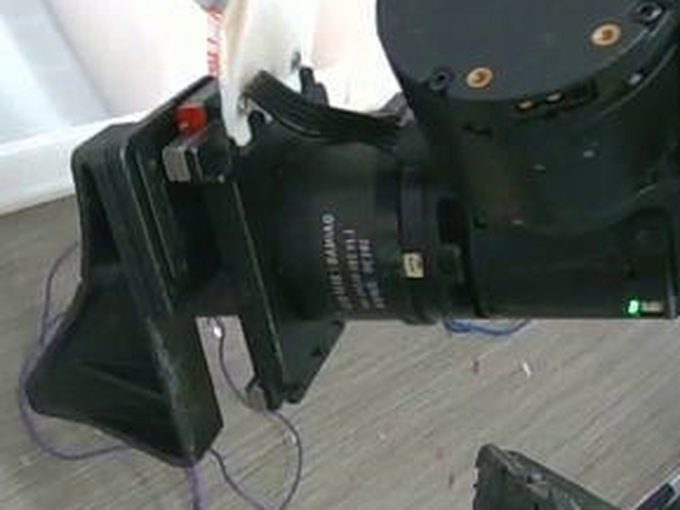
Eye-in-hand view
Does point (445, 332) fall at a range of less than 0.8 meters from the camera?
yes
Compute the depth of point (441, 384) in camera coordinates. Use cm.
around 49.0 centimeters
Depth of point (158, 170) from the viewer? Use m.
around 0.239 meters
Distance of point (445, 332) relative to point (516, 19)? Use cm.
around 35.0 centimeters
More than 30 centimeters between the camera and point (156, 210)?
no
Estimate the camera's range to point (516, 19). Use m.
around 0.171 meters
